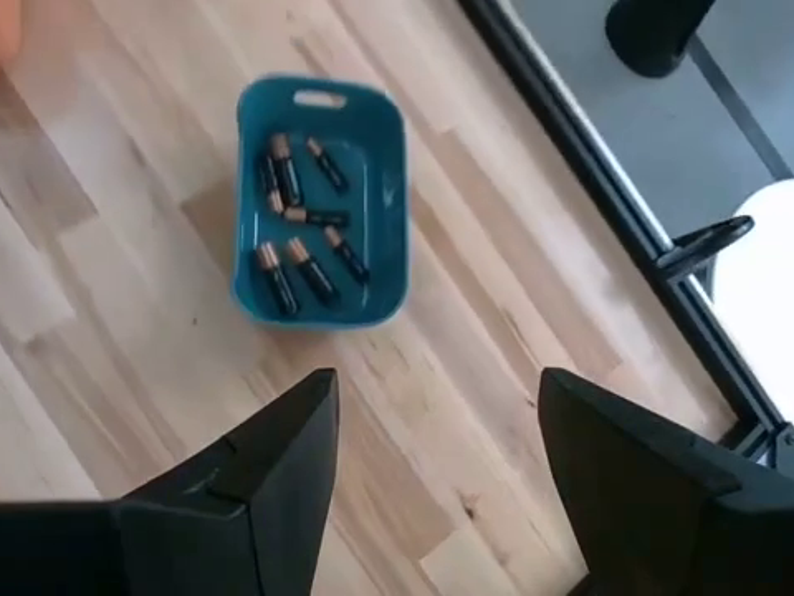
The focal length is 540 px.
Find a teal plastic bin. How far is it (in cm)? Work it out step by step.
Position in the image: (320, 197)
Opposite edges: (319, 326), (326, 80)
Apparent size = √((326 − 319)² + (326 − 80)²) = 246 px
Actual size ≈ 15.9 cm
Depth = focal length × actual size / apparent size = 540 × 15.9 / 246 = 34.9 cm
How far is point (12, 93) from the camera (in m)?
0.344
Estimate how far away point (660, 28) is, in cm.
149.5
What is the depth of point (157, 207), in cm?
35.5
